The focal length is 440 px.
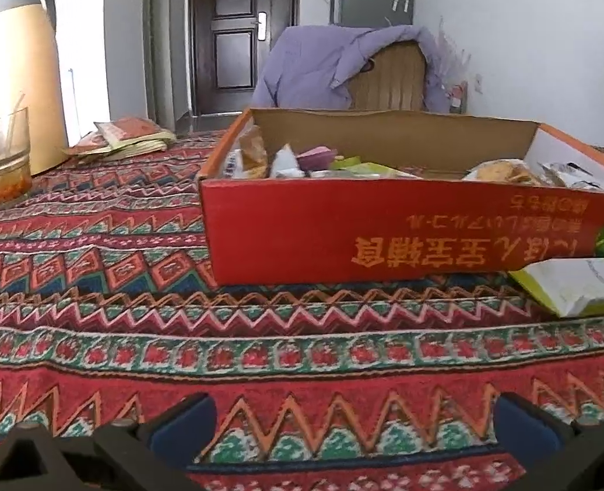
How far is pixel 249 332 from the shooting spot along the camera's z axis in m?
0.233

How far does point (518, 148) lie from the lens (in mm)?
450

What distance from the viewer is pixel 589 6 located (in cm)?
95.0

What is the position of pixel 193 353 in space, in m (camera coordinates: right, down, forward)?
(-0.057, 0.054, 0.217)

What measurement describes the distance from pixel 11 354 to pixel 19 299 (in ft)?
0.205

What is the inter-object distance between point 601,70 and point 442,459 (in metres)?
1.271

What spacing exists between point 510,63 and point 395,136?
141.6 cm

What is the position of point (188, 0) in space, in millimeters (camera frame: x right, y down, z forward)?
(-1287, -2654, 4077)

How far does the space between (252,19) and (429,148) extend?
449.8cm

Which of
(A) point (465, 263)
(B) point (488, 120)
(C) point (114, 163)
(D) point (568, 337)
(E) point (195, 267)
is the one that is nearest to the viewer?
(D) point (568, 337)

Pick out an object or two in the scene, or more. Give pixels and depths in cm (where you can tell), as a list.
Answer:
- glass (2, 157)
- open red cardboard box (418, 239): 25.4 cm
- yellow thermos (31, 76): 48.9 cm

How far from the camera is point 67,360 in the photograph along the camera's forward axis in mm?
210

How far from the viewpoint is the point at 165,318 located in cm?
24.4

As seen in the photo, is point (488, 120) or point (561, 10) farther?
point (561, 10)

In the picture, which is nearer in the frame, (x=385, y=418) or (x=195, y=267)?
(x=385, y=418)

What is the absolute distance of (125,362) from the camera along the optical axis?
211 millimetres

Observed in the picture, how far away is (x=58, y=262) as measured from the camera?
31.0cm

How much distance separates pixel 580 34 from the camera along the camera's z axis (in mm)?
1024
